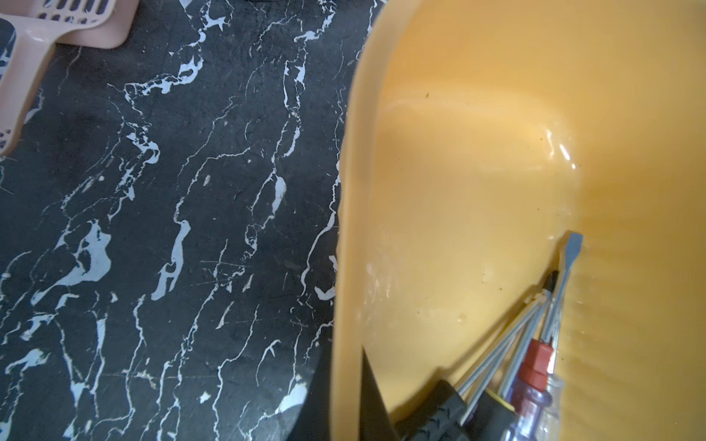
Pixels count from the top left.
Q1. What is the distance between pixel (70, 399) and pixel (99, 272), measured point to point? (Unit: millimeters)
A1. 70 millimeters

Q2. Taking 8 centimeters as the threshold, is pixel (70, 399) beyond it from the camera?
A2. yes

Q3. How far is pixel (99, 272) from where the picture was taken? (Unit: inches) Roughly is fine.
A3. 6 inches

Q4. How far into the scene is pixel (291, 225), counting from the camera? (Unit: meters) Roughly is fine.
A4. 0.18 meters

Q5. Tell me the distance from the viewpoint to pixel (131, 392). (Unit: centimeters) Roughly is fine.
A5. 15 centimeters

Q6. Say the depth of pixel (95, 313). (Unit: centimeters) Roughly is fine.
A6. 16 centimeters

